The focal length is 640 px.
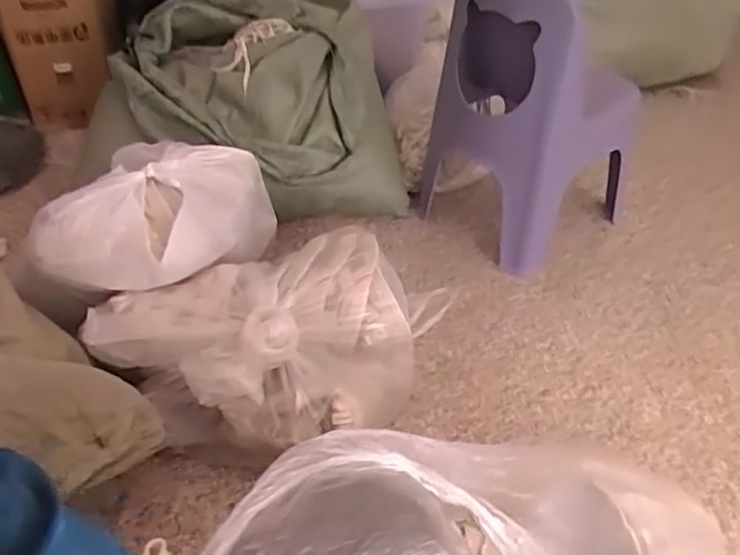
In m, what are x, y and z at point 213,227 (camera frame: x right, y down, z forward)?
(-0.253, -0.082, 1.053)

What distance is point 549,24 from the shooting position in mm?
1059

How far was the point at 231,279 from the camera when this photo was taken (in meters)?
1.019

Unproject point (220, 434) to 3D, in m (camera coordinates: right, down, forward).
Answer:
(-0.233, 0.246, 1.019)

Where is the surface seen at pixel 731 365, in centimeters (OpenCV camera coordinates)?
(67.5, 16.3, 116.7)

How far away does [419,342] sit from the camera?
1.229 m

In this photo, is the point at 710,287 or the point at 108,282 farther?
the point at 710,287

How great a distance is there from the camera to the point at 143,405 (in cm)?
90.1

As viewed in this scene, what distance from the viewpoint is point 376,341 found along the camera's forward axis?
3.193 ft

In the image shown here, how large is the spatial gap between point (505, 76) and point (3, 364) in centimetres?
101.0

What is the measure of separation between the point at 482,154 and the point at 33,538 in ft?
3.869

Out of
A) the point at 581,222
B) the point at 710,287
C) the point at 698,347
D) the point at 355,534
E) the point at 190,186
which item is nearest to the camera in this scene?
the point at 355,534

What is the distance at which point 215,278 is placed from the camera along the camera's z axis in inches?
39.99

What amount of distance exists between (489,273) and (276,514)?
948 millimetres

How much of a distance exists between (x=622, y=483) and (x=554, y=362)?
0.492 meters

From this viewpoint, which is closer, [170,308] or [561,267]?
[170,308]

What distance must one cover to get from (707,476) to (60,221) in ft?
3.550

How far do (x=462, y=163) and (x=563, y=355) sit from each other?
513 millimetres

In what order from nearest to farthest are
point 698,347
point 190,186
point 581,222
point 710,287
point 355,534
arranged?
1. point 355,534
2. point 190,186
3. point 698,347
4. point 710,287
5. point 581,222

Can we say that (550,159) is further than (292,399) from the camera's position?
Yes

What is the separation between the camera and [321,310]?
95.5cm

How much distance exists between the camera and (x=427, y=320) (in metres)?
1.205

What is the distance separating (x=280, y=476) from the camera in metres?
0.472
